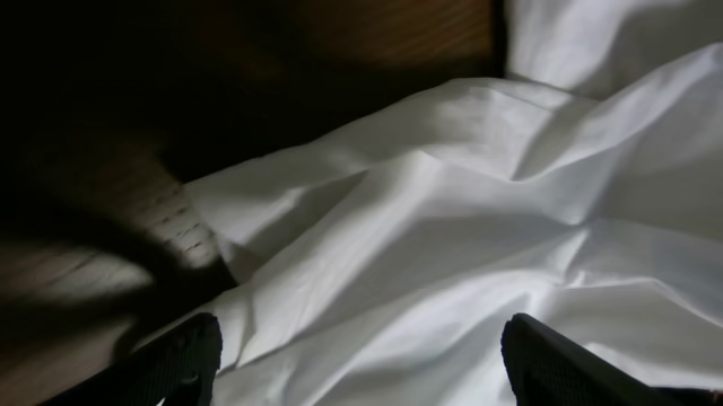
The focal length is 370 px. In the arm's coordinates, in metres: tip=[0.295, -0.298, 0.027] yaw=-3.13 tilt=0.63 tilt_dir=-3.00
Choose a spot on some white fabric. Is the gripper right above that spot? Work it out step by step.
White fabric: pixel (511, 197)
Going straight down, the gripper lands at: (308, 282)
Offset right in the image ≈ 0.088 m
Offset up in the image ≈ 0.013 m
Image right, in the arm's axes = (cos(yaw), sin(yaw)) = (cos(-3.13), sin(-3.13)) = (-1.000, -0.012)
Image up, in the arm's axes = (-sin(yaw), cos(yaw)) = (0.012, -1.000)
Move = offset right × image right + offset up × image up = 0.088 × (-1.000, -0.012) + 0.013 × (0.012, -1.000) = (-0.088, -0.014) m
Target = tip + move = (0.295, -0.298) + (-0.088, -0.014) = (0.207, -0.312) m
Distance to move = √((-0.088)² + (-0.014)²) = 0.089 m
Lined up (within 0.02 m)? 0.089 ≥ 0.02, so no
